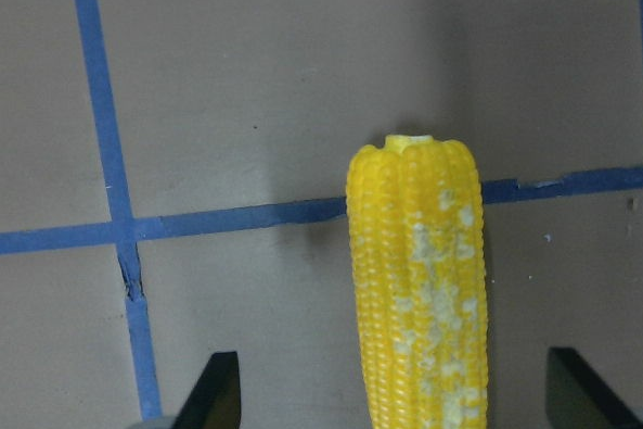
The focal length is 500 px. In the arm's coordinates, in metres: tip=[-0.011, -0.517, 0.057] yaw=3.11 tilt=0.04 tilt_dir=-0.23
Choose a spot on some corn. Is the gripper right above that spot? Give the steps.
Corn: pixel (413, 189)
Spot straight below the gripper: (386, 335)
Gap right in the picture ≈ 0.009 m
Gap up in the picture ≈ 0.053 m
Picture right, in the arm's axes = (cos(yaw), sin(yaw)) = (cos(3.11), sin(3.11)) = (-1.000, 0.032)
Picture up, in the arm's axes = (-sin(yaw), cos(yaw)) = (-0.032, -1.000)
Move = gap right · picture right + gap up · picture up = 0.009 · (-1.000, 0.032) + 0.053 · (-0.032, -1.000) = (-0.011, -0.053) m
Target = tip + move = (-0.011, -0.517) + (-0.011, -0.053) = (-0.022, -0.570) m
Distance to move = √((-0.011)² + (-0.053)²) = 0.054 m
Lined up (within 0.02 m)? 0.054 ≥ 0.02, so no
